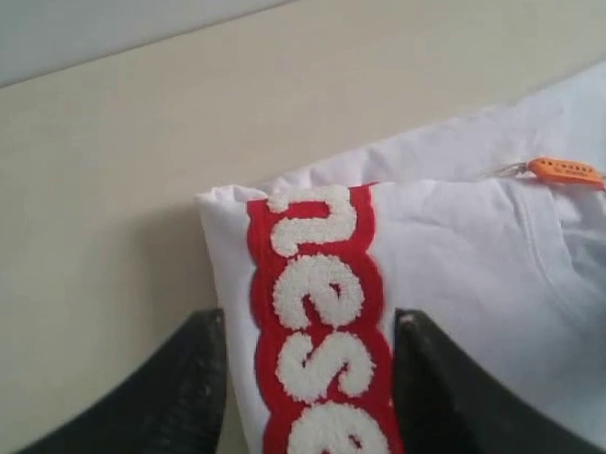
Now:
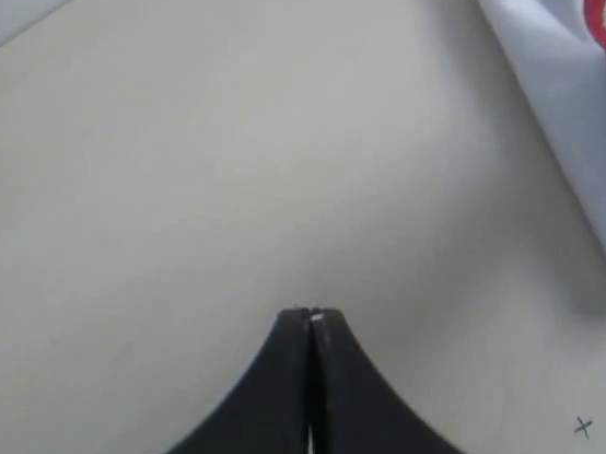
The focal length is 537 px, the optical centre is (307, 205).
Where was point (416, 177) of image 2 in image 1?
[483, 314]
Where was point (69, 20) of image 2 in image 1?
[196, 37]
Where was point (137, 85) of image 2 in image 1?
[245, 129]
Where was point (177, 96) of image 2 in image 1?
[281, 154]
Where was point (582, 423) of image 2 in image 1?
out of view
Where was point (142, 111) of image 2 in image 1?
[244, 156]
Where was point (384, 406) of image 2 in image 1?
on the gripper
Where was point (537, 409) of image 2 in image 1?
out of view
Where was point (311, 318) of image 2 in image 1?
on the gripper
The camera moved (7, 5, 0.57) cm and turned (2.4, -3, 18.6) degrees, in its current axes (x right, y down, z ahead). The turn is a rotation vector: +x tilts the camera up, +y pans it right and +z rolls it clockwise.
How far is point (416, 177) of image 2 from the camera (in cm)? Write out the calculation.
In image 1: (483, 314)
Lens distortion: small
Corrected for the turn = (483, 314) rotated by (-2.4, 3, -18.6) degrees = (546, 271)
Shift in x = 546 - 416 = 130 px
Pixels from centre = 546 - 307 = 239 px
Depth = (focal length * move right - pixels from centre * move ahead) / shift = (537 * 7 - 239 * 0.57) / 130 = (3759 - 136.23) / 130 = 3622.77 / 130 = 27.9 cm
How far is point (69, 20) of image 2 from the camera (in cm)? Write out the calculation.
In image 1: (196, 37)
Lens distortion: small
Corrected for the turn = (196, 37) rotated by (-2.4, 3, -18.6) degrees = (183, 101)
Shift in x = 183 - 69 = 114 px
Pixels from centre = 183 - 307 = -124 px
Depth = (focal length * move right - pixels from centre * move ahead) / shift = (537 * 7 - (-124) * 0.57) / 114 = (3759 - (-70.68)) / 114 = 3829.68 / 114 = 33.6 cm
